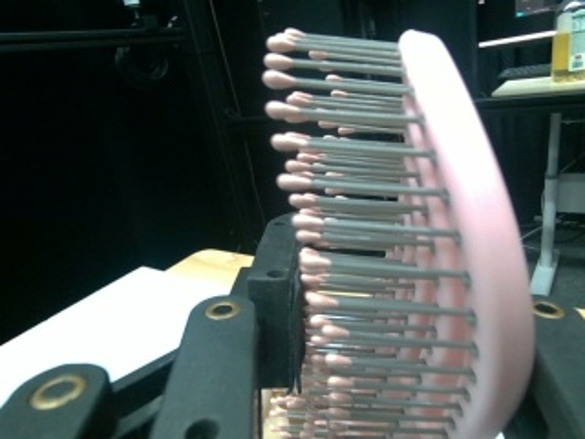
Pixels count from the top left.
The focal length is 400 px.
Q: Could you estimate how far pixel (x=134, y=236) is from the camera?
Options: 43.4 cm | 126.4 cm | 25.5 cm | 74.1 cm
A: 126.4 cm
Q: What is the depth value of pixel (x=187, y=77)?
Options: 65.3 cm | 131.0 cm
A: 131.0 cm
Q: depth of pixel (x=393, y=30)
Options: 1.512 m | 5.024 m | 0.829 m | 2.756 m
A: 1.512 m
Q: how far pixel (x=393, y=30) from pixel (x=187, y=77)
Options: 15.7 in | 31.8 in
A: 31.8 in
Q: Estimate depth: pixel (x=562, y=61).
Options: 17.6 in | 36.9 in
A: 36.9 in
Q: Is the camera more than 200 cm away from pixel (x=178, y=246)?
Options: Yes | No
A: No
